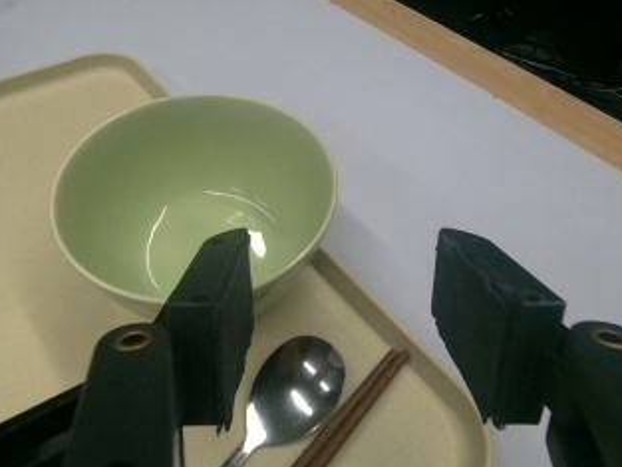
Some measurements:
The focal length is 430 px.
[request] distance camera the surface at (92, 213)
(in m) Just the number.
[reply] 0.198
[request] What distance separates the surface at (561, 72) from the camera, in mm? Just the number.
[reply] 1619
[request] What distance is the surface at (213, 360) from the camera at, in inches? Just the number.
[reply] 2.8
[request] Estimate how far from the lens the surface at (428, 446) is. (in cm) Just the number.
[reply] 18.8
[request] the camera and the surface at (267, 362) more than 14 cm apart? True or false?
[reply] true
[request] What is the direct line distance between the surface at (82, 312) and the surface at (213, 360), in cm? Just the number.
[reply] 17.4
